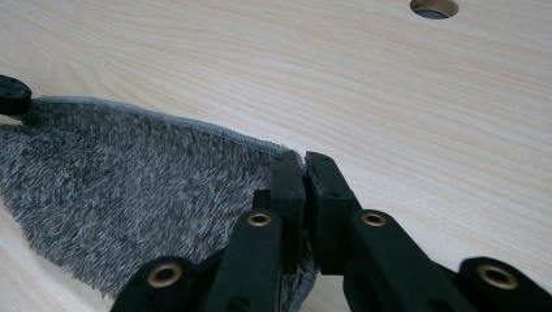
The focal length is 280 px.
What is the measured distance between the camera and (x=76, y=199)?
209 millimetres

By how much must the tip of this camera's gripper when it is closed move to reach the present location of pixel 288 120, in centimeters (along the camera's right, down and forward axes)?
(0.2, -3.9, 12.8)

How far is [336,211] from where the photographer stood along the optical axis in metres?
0.080

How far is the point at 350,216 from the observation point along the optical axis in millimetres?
76

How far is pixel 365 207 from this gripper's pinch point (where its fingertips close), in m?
0.100

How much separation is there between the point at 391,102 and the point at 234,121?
13.6 centimetres

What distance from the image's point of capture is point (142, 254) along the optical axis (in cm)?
18.3

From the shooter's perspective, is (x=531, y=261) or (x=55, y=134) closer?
(x=531, y=261)

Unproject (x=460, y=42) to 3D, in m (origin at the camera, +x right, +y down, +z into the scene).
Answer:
(0.184, -0.114, 0.278)

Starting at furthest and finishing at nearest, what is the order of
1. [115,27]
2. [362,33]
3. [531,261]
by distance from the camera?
[115,27], [362,33], [531,261]

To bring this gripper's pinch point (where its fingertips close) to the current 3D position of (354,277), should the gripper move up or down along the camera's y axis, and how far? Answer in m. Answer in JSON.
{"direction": "down", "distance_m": 0.023}

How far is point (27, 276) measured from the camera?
0.185m

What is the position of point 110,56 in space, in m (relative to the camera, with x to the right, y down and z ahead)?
(-0.182, -0.111, 0.310)

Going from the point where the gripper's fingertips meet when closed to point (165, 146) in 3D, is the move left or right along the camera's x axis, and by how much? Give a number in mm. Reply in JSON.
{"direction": "left", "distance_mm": 91}

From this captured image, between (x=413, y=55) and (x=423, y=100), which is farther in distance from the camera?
(x=413, y=55)

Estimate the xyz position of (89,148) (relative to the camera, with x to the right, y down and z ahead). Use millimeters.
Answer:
(-150, -6, 227)

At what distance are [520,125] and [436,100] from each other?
0.062 metres

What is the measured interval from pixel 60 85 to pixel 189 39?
0.141 m

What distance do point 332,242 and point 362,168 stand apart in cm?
13.8

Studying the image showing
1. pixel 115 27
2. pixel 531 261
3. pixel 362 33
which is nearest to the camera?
pixel 531 261

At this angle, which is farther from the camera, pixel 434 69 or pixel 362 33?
pixel 362 33

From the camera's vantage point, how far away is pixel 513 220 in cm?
18.1

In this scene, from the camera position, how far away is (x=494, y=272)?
59 millimetres

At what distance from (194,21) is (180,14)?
0.088 ft

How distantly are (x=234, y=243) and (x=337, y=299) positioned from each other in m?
0.125

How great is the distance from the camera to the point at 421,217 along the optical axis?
0.611 ft

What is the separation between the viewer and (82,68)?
0.304 meters
